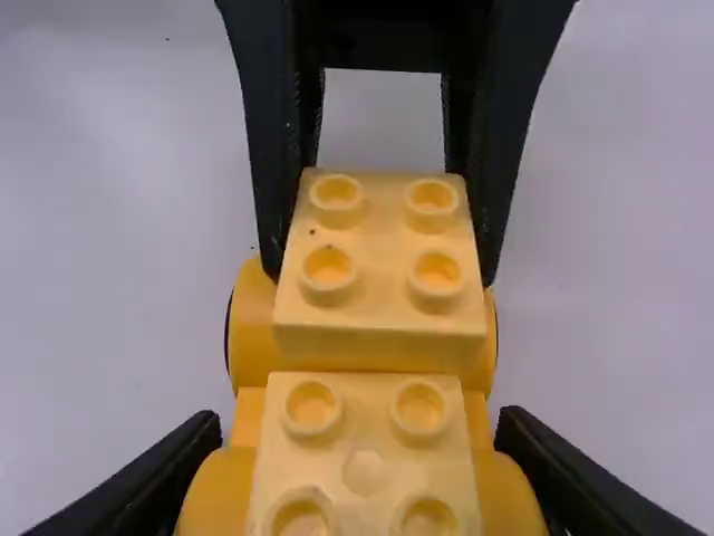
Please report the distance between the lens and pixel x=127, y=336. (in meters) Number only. 0.124
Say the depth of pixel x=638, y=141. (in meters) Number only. 0.191
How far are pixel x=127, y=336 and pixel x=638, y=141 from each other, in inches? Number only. 8.5
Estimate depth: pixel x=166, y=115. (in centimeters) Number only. 20.1
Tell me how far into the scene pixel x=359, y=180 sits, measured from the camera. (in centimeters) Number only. 8.5
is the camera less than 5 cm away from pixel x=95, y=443 No.
